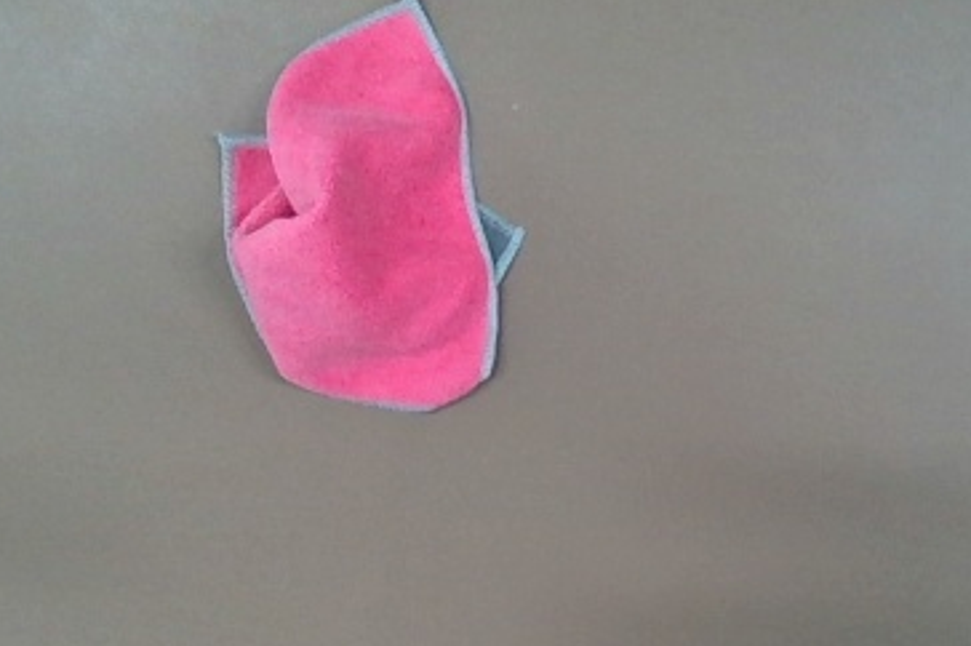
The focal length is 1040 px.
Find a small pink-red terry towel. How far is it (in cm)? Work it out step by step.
Position in the image: (366, 254)
Endpoints: (293, 61), (443, 403)
Span in pixels = sqrt((443 - 293)^2 + (403 - 61)^2) = 373 px
Physical span ≈ 19.2 cm
Distance from the camera = focal length * physical span / span in pixels = 1040 * 19.2 / 373 = 53.5 cm
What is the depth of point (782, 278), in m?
0.556
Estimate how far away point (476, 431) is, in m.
0.576
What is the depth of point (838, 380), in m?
0.570
